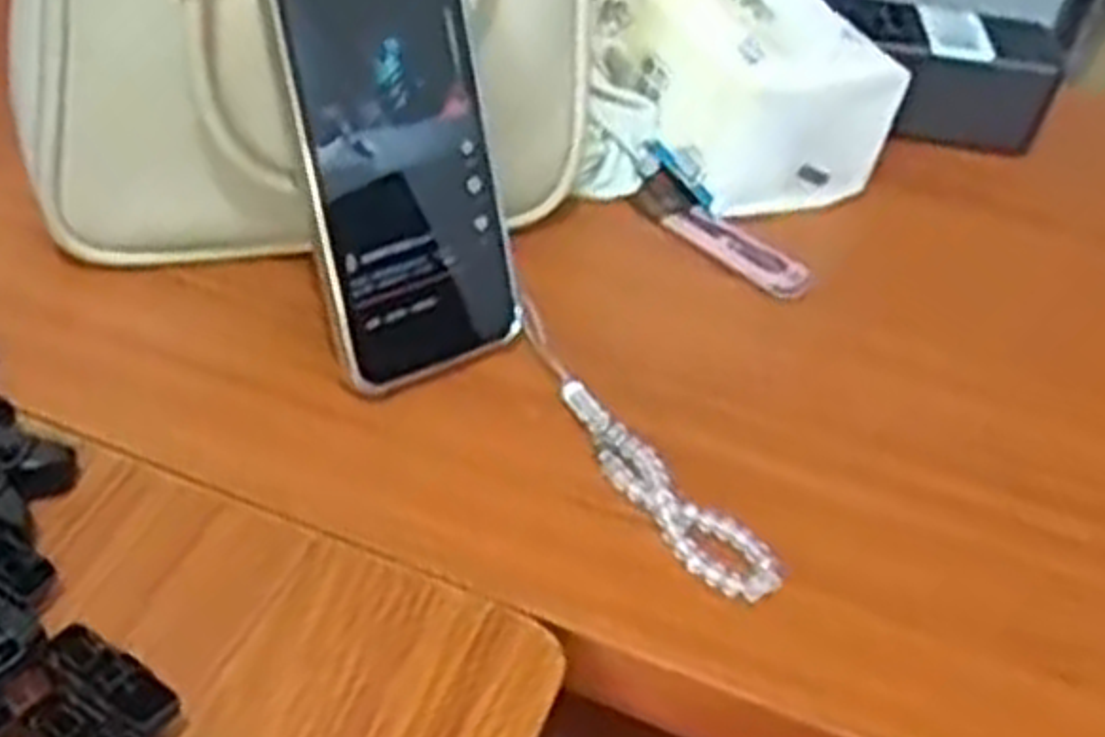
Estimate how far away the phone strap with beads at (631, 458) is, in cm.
50.4
